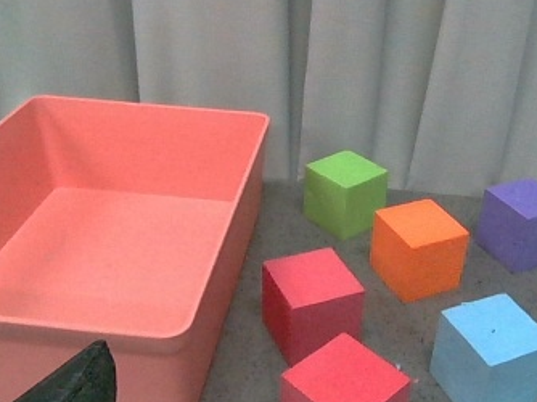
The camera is 346 millimeters above the tabletop.
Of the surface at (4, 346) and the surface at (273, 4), the surface at (4, 346) is lower.
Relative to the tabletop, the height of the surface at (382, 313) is 0 millimeters.
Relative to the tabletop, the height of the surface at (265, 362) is 0 millimeters.
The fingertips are 275 millimeters off the tabletop.
